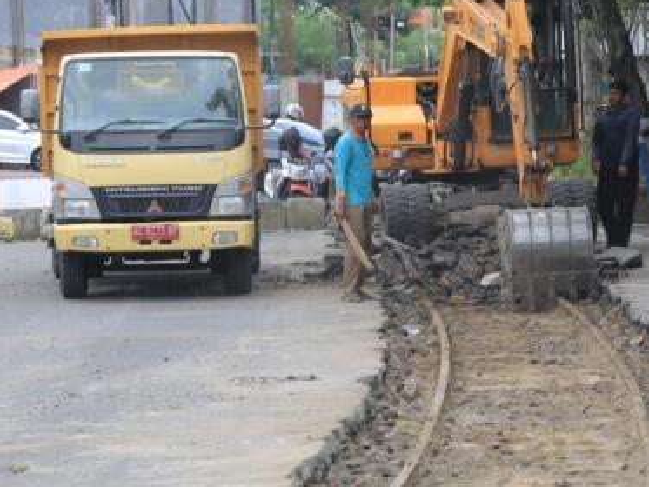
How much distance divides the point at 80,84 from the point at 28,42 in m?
60.9

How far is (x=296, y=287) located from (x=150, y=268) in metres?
1.59

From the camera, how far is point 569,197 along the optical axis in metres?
24.2

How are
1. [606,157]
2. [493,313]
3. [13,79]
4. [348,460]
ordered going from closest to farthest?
[348,460], [493,313], [606,157], [13,79]

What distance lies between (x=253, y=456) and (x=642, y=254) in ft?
42.2

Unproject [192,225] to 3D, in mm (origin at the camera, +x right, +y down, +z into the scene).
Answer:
(-1293, -179, 19528)

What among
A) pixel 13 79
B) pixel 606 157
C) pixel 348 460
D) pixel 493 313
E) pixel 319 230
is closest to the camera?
pixel 348 460

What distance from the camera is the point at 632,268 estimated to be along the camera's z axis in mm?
21195

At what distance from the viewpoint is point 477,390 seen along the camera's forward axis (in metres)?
14.0

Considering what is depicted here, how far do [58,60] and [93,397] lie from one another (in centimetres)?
884

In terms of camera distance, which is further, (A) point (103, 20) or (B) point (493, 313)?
(A) point (103, 20)

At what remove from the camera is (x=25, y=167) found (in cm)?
5690

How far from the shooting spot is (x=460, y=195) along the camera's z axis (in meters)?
23.9

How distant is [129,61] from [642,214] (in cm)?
1158

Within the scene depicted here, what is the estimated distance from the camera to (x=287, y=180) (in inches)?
1366

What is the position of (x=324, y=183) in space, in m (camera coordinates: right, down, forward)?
(0.00, -1.03, 34.08)

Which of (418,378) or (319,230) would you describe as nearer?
(418,378)

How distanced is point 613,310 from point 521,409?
548cm

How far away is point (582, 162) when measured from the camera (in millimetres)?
36007

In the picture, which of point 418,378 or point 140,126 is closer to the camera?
point 418,378

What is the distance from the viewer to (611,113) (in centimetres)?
2243

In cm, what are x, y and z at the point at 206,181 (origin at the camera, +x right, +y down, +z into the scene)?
(-116, -61, 1962)

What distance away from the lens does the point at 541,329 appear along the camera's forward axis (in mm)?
17541
